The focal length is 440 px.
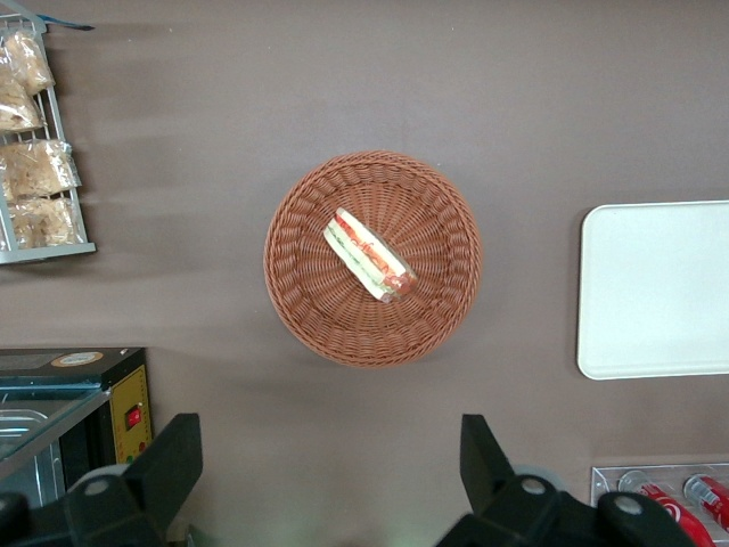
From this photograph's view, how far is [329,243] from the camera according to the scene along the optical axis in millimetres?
583

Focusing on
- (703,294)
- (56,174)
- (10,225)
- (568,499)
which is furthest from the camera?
(703,294)

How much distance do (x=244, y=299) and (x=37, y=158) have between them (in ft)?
0.998

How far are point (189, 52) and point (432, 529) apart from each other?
0.789 metres

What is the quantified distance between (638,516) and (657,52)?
694 mm

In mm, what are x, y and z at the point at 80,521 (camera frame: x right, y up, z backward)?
(-56, -47, -86)

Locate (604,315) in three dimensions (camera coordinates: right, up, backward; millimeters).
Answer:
(344, -52, -639)

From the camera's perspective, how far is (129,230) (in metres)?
0.607

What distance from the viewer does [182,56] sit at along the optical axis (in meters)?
0.572

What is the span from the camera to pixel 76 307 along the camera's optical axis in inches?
24.51

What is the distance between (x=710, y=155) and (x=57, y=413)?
87.9cm

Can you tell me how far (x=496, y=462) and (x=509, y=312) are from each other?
555 millimetres

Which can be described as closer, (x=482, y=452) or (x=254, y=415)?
(x=482, y=452)

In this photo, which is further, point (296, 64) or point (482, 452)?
point (296, 64)

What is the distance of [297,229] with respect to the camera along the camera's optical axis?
581mm

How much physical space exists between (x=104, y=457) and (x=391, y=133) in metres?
0.567

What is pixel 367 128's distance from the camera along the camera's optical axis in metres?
0.594

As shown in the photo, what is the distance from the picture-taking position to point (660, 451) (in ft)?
2.231

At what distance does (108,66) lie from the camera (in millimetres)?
571

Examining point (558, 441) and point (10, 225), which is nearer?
point (10, 225)

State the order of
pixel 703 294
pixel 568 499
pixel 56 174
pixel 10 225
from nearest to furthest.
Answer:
pixel 568 499, pixel 10 225, pixel 56 174, pixel 703 294

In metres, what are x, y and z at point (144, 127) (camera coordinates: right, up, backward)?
(-0.298, 0.203, -0.584)

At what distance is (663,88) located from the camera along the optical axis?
0.594 meters
